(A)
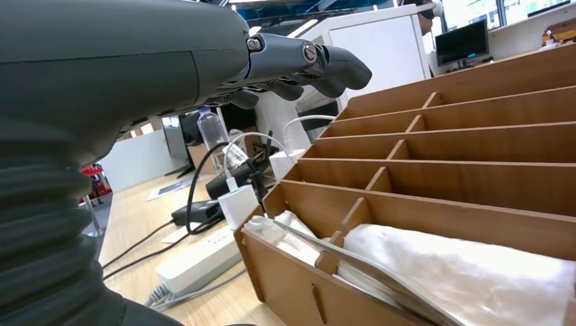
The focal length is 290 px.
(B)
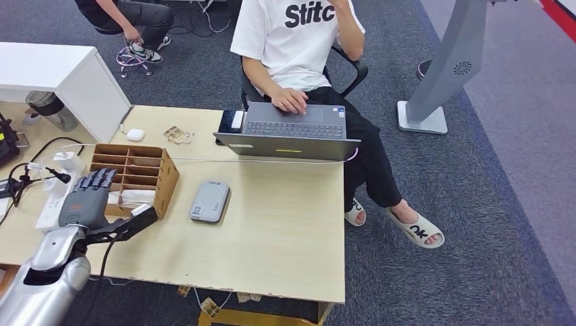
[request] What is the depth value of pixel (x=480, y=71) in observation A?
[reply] 16.4 cm
